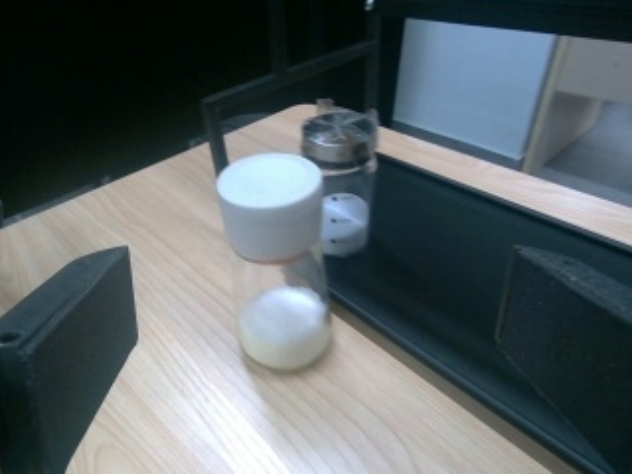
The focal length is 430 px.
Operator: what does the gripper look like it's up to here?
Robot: probably reaching for a container
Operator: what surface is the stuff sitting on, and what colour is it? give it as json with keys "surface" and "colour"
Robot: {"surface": "wooden table", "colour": "light brown"}
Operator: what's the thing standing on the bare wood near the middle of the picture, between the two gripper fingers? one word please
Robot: jar
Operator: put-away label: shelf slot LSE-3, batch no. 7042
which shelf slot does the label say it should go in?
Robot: slot LSE-3
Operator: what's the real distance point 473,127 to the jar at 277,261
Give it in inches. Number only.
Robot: 66.2
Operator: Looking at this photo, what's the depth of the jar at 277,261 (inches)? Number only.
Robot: 10.1
